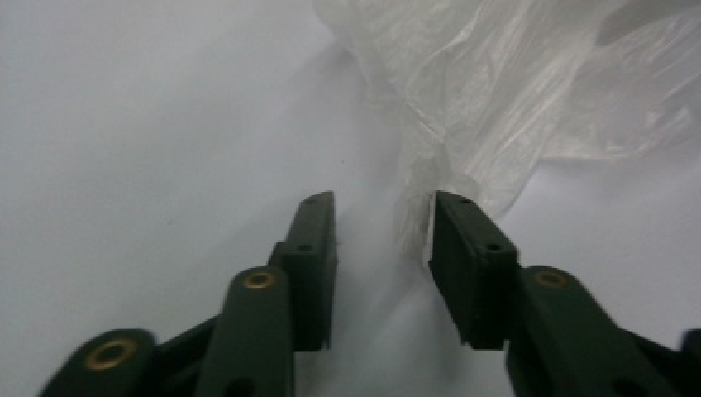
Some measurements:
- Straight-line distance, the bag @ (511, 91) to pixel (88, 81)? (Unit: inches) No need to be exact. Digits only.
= 6
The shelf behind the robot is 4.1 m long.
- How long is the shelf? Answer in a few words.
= 4.1 m long
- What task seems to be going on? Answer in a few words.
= Picking up a plastic bag
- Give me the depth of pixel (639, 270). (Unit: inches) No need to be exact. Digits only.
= 5
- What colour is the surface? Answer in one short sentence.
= The surface is white.
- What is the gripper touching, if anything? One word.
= Plastic
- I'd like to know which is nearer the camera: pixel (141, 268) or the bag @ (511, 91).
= pixel (141, 268)
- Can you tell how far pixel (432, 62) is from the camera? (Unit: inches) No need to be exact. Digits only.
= 5
